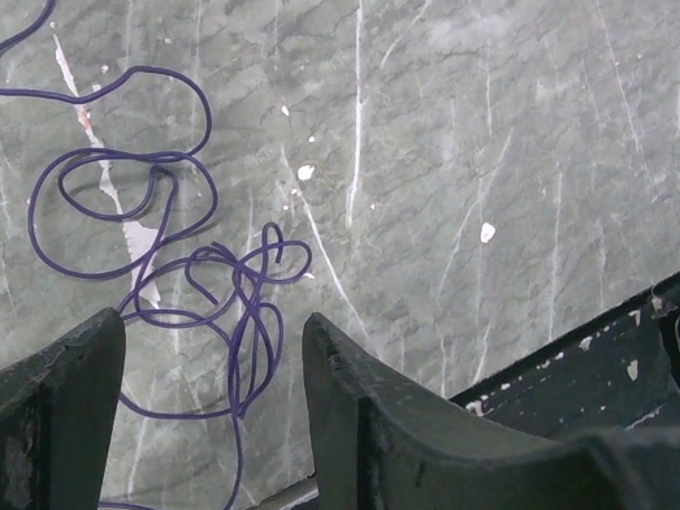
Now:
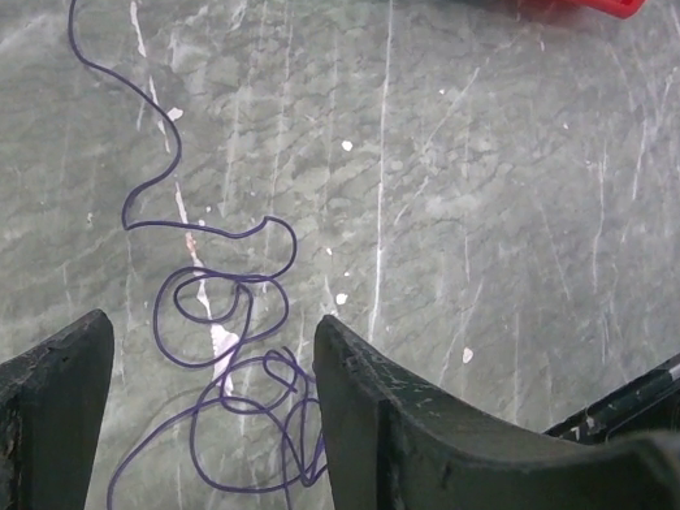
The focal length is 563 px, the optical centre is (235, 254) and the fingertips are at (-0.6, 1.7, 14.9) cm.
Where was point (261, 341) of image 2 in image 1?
[194, 236]
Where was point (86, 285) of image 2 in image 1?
out of view
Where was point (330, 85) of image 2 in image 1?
out of view
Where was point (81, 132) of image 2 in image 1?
out of view
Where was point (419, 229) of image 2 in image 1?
[418, 70]
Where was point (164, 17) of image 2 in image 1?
out of view
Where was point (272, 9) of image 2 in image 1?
out of view
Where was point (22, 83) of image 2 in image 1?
out of view
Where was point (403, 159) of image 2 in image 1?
out of view
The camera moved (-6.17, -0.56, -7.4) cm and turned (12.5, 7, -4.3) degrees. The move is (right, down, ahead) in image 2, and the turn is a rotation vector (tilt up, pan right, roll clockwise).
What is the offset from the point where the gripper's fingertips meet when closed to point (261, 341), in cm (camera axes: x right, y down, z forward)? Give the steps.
In image 1: (194, 236)
Lens distortion: small
With the camera's turn undone = (194, 236) rotated by (-12.5, -7, 4.3) degrees = (119, 355)
Shift in x = 119 - 261 = -142 px
Pixels from centre = 119 - 235 = -116 px
Depth = (focal length * move right - pixels from centre * move ahead) / shift = (563 * (-6.17) - (-116) * (-7.4)) / (-142) = (-3473.71 - 858.4) / (-142) = -4332.11 / (-142) = 30.5 cm
Right of the camera = (x - centre x) * depth / focal length = (261 - 235) * 30.5 / 563 = 1.4 cm
Down from the camera = (y - centre y) * depth / focal length = (341 - 254) * 30.5 / 563 = 4.7 cm
From the fingertips = (right, down, depth) - fingertips = (1.4, 4.7, 30.5) - (-0.6, 1.7, 14.9) = (2.0, 3.0, 15.6) cm
Between the fingers? no
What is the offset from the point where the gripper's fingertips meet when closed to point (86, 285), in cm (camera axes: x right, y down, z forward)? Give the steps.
In image 1: out of view, so can't triangulate
Depth ~ 26.9 cm
Right of the camera = (x - centre x) * depth / focal length = (86 - 235) * 26.9 / 563 = -7.1 cm
Down from the camera = (y - centre y) * depth / focal length = (285 - 254) * 26.9 / 563 = 1.5 cm
From the fingertips = (right, down, depth) - fingertips = (-7.1, 1.5, 26.9) - (-0.6, 1.7, 14.9) = (-6.5, -0.2, 12.0) cm
Between the fingers? no
